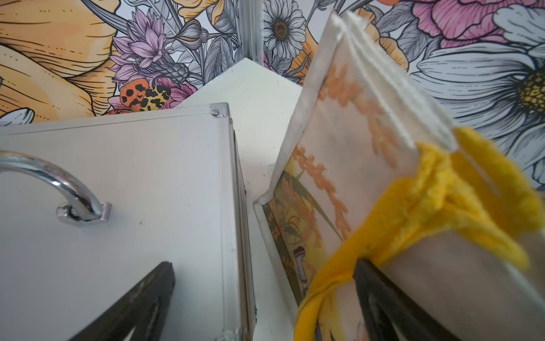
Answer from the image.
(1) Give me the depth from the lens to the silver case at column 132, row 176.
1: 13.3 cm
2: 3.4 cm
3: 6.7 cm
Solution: 1
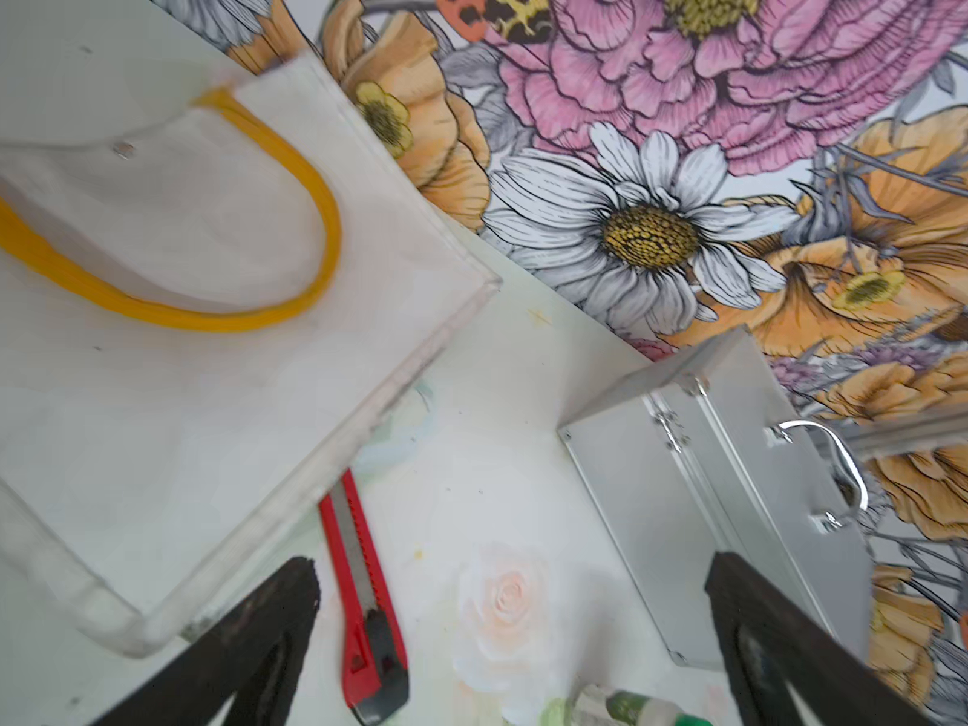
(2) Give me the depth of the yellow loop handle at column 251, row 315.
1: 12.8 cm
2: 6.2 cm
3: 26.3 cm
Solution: 3
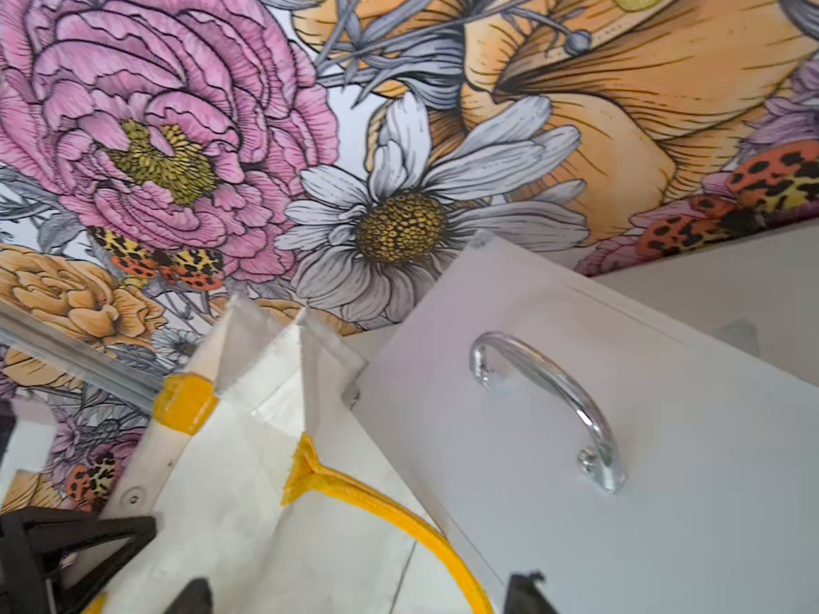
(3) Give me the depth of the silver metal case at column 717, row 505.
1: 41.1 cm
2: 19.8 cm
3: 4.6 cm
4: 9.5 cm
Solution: 2
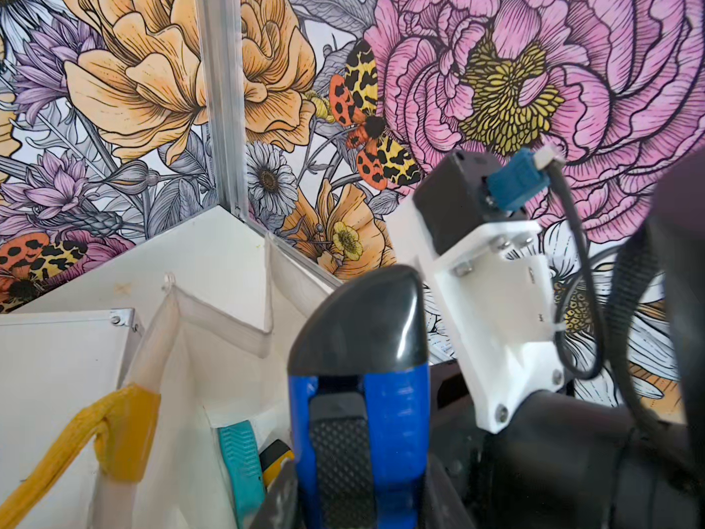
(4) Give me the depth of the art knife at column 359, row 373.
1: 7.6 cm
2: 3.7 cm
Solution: 1
